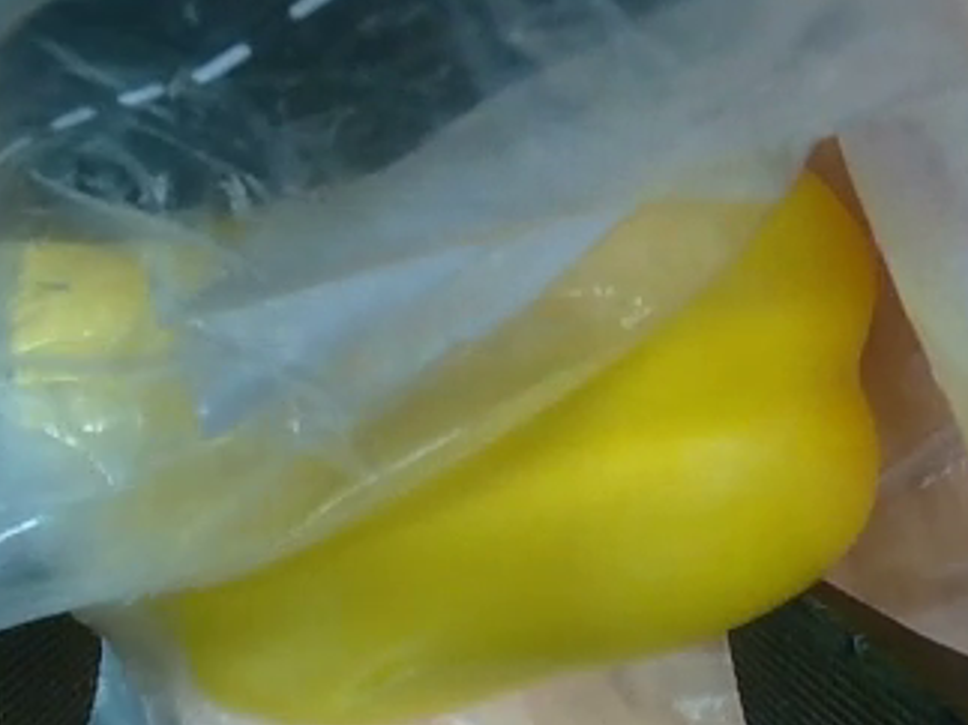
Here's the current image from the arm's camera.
Distance from the fingertips to the yellow toy pepper located at 699,480: 2.1 in.
